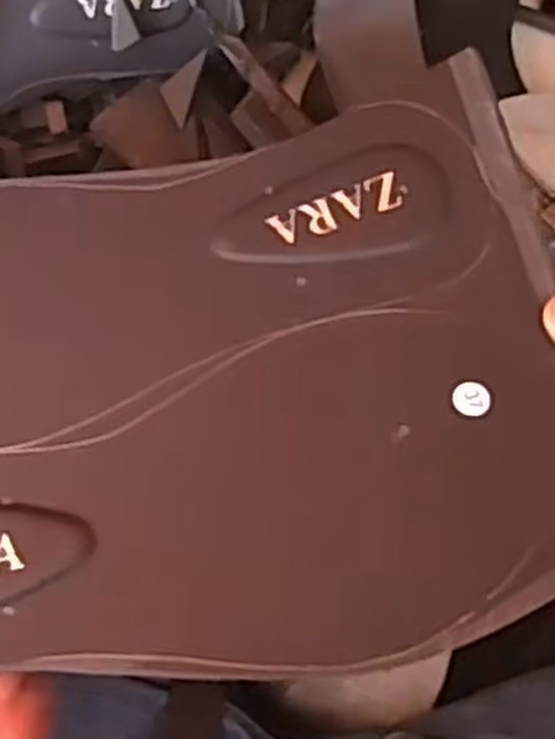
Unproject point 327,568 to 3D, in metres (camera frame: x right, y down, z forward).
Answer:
(0.014, 0.059, 0.281)

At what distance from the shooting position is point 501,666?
47.0cm

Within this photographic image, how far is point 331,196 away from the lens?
310 mm

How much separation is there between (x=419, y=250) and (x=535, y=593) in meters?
0.109

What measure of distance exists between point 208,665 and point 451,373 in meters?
0.116

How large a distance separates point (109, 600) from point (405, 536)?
0.092 m

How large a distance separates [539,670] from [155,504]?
0.266 metres

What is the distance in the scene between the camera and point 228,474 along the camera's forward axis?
290mm

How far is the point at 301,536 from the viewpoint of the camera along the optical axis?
0.284 m

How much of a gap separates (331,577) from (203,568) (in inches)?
1.51

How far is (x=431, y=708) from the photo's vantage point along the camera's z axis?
46.9cm

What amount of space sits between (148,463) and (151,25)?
0.243 metres

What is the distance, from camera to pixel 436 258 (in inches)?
11.86

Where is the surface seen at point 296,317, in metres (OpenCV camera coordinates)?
(0.005, -0.018, 0.300)

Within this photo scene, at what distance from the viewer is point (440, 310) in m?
0.297

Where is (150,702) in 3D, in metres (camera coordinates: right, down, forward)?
(-0.057, 0.142, 0.399)

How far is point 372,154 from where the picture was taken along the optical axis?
1.023 feet

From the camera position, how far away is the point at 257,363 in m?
0.296
